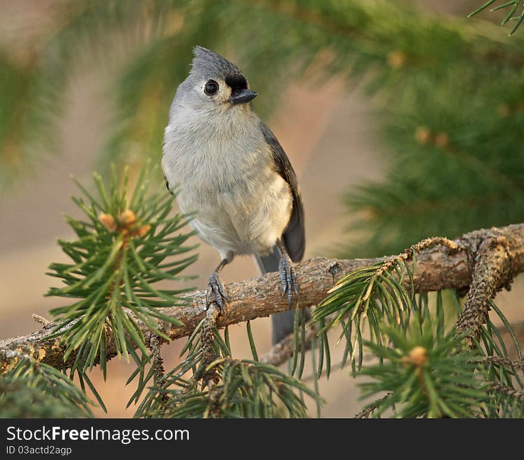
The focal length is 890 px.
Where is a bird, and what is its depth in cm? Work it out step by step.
Pixel: (233, 177)
Endpoints: (193, 48), (286, 334)
Span in the image = √((286 - 193)² + (334 - 48)²) = 301 px
Real span ≈ 13.5 cm
Distance from the camera = focal length × real span / span in the image = 890 × 13.5 / 301 = 39.9 cm
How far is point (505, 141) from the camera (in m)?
0.38
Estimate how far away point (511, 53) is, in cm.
38.1
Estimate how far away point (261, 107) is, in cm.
47.4
